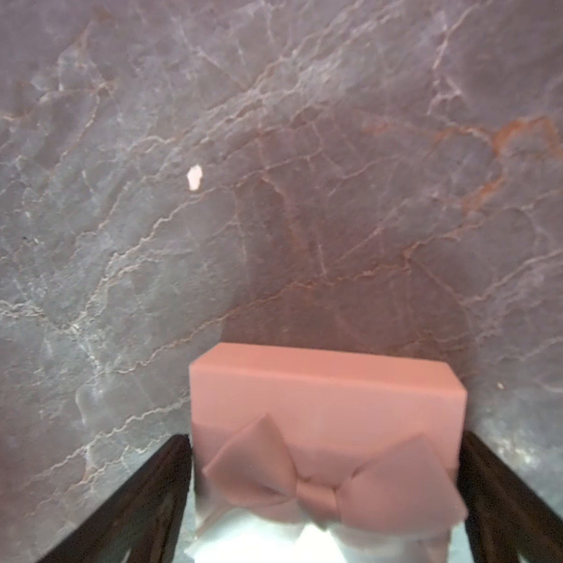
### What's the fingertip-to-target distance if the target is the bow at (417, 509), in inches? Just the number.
1.2

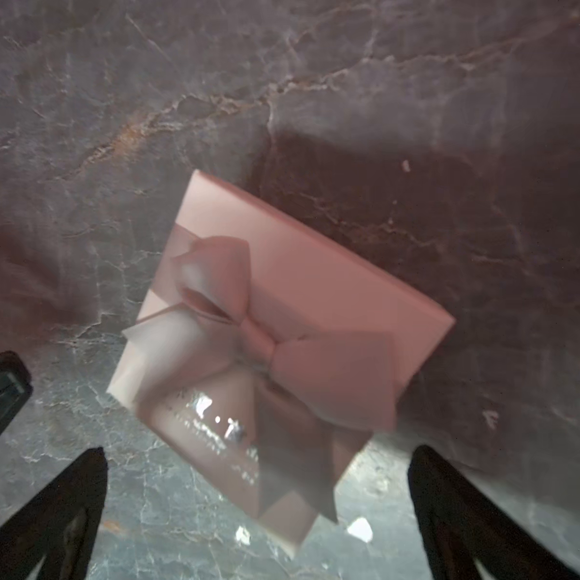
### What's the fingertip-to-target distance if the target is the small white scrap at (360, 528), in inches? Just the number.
2.2

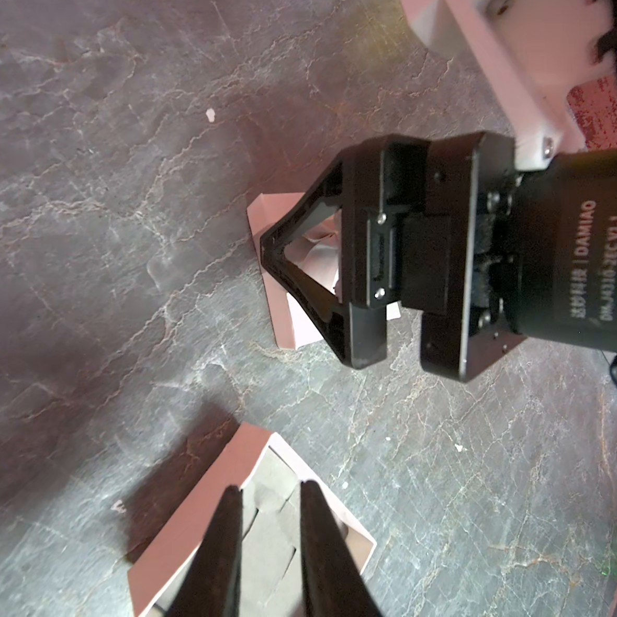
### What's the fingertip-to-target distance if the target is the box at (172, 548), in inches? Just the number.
2.4

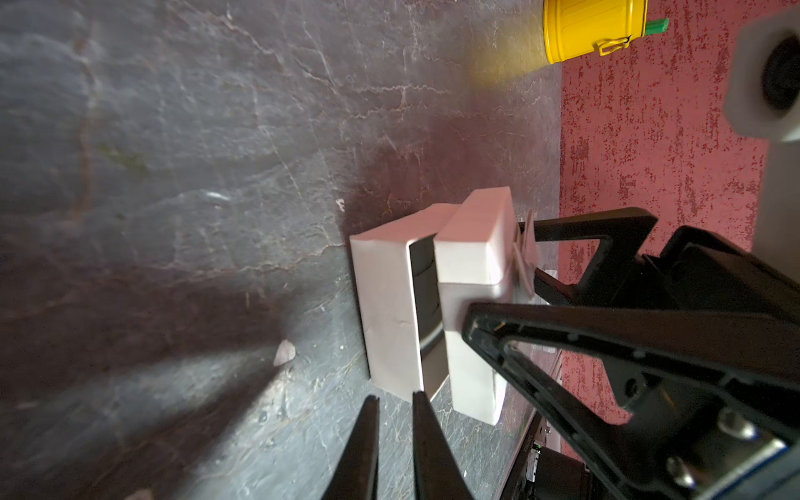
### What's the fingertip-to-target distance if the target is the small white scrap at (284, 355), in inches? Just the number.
1.8

